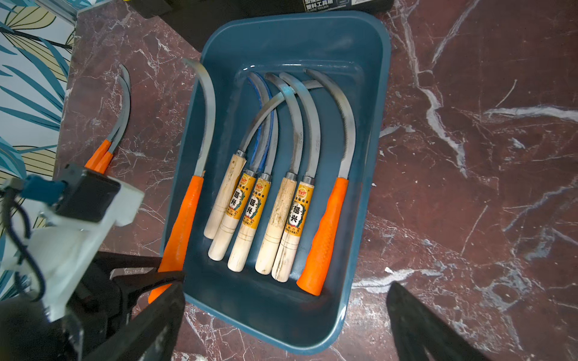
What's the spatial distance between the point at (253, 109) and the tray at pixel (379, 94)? That's roughly 19.7 cm.
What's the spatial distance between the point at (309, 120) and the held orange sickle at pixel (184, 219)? That's roughly 20.1 cm.
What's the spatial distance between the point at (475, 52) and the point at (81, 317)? That's roughly 44.7 cm.
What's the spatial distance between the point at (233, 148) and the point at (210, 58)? That's roughly 12.6 cm.
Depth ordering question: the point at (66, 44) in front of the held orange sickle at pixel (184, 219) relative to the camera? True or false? False.
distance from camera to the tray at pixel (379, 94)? Roughly 20.9 cm.
